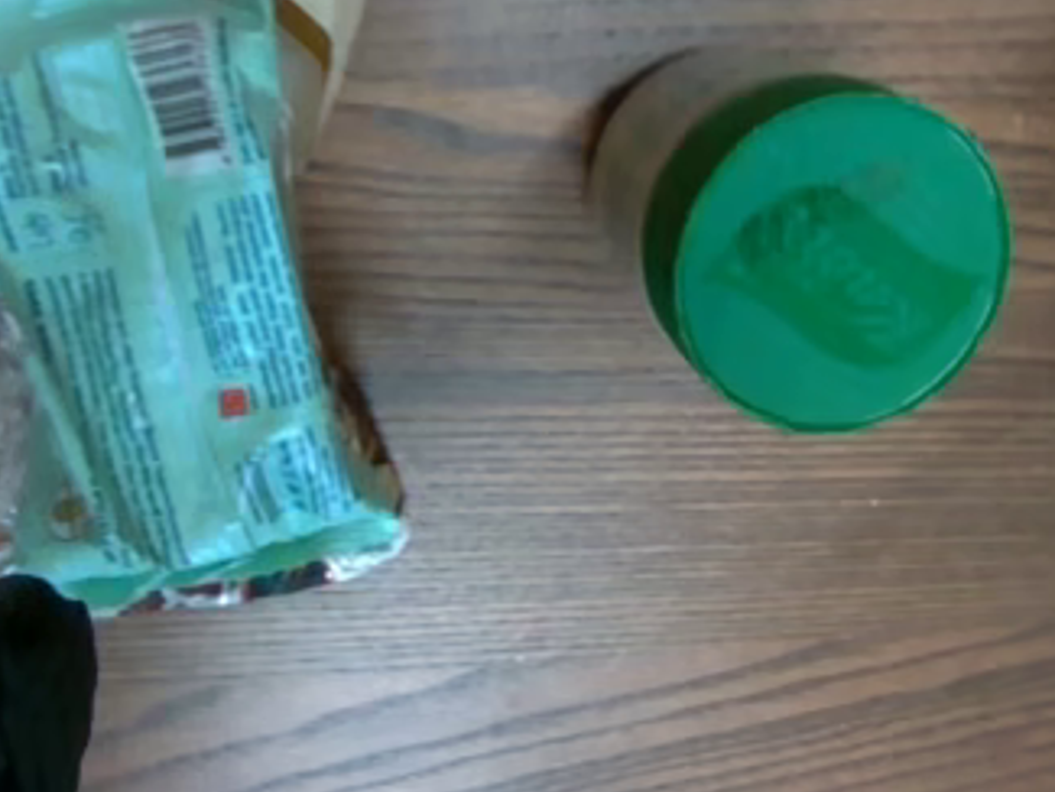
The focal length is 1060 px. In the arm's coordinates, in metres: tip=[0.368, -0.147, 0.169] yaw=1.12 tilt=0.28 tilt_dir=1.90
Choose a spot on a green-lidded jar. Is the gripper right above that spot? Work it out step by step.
Green-lidded jar: at (800, 202)
Where the gripper would land: (440, 224)
Offset right in the picture ≈ 0.058 m
Offset up in the picture ≈ 0.020 m
Picture right, in the arm's axes = (cos(yaw), sin(yaw)) = (cos(1.12), sin(1.12)) = (0.436, 0.900)
Picture up, in the arm's axes = (-sin(yaw), cos(yaw)) = (-0.900, 0.436)
Move = offset right × picture right + offset up × picture up = 0.058 × (0.436, 0.900) + 0.020 × (-0.900, 0.436) = (0.007, 0.061) m
New position = tip + move = (0.368, -0.147) + (0.007, 0.061) = (0.375, -0.086) m
Distance to move = √(0.007² + 0.061²) = 0.061 m
Lined up (within 0.02 m)? 0.061 ≥ 0.02, so no
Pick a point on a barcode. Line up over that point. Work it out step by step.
Barcode: at (167, 43)
Where the gripper would land: (440, 224)
Offset right in the picture ≈ -0.052 m
Offset up in the picture ≈ 0.047 m
Picture right, in the arm's axes = (cos(yaw), sin(yaw)) = (cos(1.12), sin(1.12)) = (0.436, 0.900)
Picture up, in the arm's axes = (-sin(yaw), cos(yaw)) = (-0.900, 0.436)
Move = offset right × picture right + offset up × picture up = -0.052 × (0.436, 0.900) + 0.047 × (-0.900, 0.436) = (-0.065, -0.026) m
New position = tip + move = (0.368, -0.147) + (-0.065, -0.026) = (0.303, -0.173) m
Distance to move = √((-0.065)² + (-0.026)²) = 0.070 m
Lined up before the move (within 0.02 m)? 0.070 ≥ 0.02, so no
